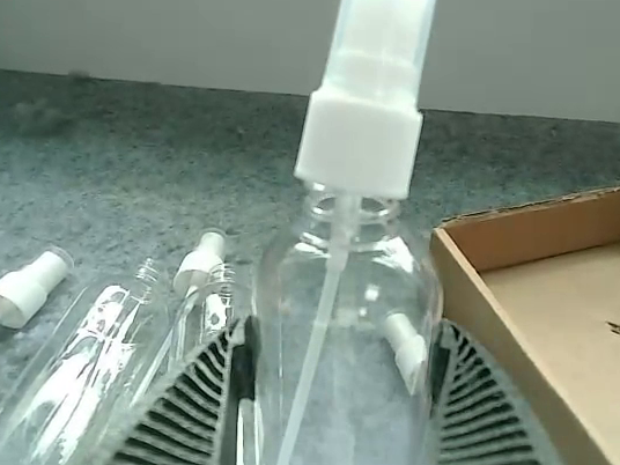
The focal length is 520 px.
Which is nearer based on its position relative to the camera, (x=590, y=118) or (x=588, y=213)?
(x=588, y=213)

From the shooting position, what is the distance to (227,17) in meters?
0.426

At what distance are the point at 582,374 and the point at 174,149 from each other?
297 mm

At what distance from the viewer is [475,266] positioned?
28.2 cm

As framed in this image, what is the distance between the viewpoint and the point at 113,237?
0.310 meters

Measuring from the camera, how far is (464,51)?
1.358 ft

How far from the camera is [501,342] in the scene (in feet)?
0.702

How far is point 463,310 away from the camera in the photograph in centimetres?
24.1

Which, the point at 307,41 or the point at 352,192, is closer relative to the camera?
the point at 352,192

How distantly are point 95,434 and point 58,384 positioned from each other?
32 millimetres

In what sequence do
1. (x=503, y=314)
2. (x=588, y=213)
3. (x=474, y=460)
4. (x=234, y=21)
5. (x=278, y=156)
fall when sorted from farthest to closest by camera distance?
(x=234, y=21), (x=278, y=156), (x=588, y=213), (x=503, y=314), (x=474, y=460)

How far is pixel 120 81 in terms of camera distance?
0.466 meters

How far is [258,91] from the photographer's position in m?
0.457

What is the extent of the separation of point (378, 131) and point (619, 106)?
418mm

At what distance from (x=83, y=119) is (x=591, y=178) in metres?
0.381

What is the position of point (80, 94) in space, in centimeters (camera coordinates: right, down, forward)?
(-18.9, -11.4, 44.5)

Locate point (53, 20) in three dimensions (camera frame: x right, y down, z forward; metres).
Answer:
(-0.212, -0.176, 0.446)

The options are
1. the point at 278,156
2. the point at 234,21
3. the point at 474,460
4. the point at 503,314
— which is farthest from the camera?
the point at 234,21

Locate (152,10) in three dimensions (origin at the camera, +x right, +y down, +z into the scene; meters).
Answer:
(-0.127, -0.179, 0.431)

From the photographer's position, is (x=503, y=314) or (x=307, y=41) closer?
(x=503, y=314)

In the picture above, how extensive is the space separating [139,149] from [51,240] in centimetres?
10.2

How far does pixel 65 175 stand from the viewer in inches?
14.05

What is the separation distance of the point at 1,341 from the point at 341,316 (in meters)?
0.214
